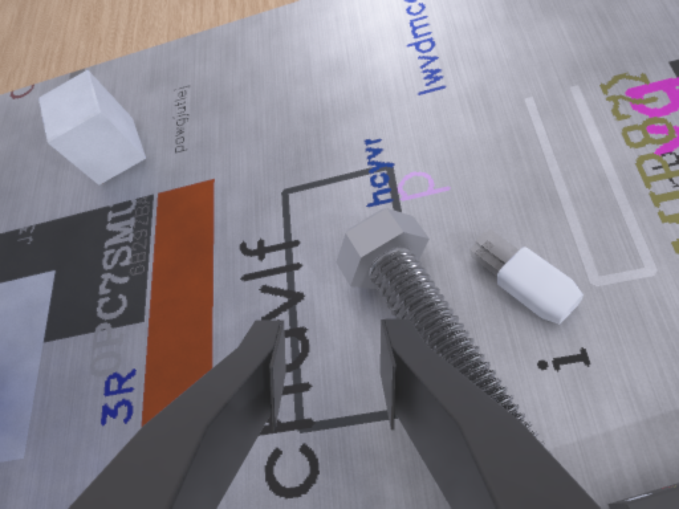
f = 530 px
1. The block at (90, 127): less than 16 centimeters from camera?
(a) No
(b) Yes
(a)
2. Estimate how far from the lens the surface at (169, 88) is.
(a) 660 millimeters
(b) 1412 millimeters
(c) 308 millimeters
(c)
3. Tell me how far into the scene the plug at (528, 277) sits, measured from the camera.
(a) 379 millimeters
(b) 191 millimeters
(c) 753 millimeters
(b)
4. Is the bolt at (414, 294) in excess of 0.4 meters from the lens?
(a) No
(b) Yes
(a)
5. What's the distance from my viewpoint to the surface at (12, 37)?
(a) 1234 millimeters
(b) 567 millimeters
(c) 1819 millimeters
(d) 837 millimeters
(c)
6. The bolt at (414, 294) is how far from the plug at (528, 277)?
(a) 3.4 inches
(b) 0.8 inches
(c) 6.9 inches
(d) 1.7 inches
(d)
